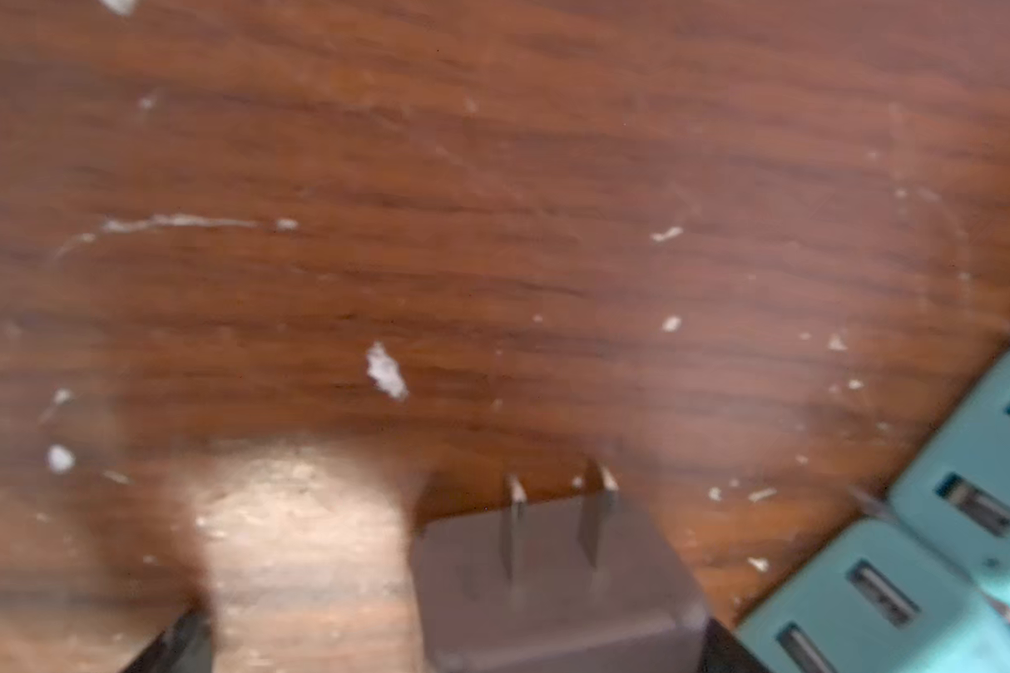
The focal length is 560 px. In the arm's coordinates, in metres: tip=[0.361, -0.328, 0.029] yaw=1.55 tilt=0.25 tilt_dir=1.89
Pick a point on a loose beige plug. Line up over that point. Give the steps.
Loose beige plug: pixel (554, 597)
Spot straight below the gripper: (436, 603)
Error right in the image ≈ 0.015 m
Error up in the image ≈ 0.013 m
Image right, in the arm's axes = (cos(yaw), sin(yaw)) = (cos(1.55), sin(1.55)) = (0.021, 1.000)
Image up, in the arm's axes = (-sin(yaw), cos(yaw)) = (-1.000, 0.021)
Move = error right × image right + error up × image up = 0.015 × (0.021, 1.000) + 0.013 × (-1.000, 0.021) = (-0.013, 0.015) m
Goal = tip + move = (0.361, -0.328) + (-0.013, 0.015) = (0.348, -0.313) m
Distance to move = √((-0.013)² + 0.015²) = 0.01985 m
Lined up already (within 0.02 m)? 0.01985 < 0.02, so yes
